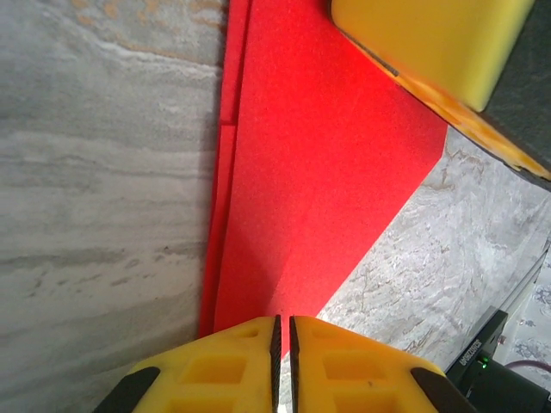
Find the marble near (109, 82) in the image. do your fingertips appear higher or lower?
Lower
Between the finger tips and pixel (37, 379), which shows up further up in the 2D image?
The finger tips
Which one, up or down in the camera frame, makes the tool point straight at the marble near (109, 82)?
Up
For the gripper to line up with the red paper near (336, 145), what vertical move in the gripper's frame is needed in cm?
4.7 centimetres up
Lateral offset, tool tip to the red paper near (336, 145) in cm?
1.4 centimetres to the right
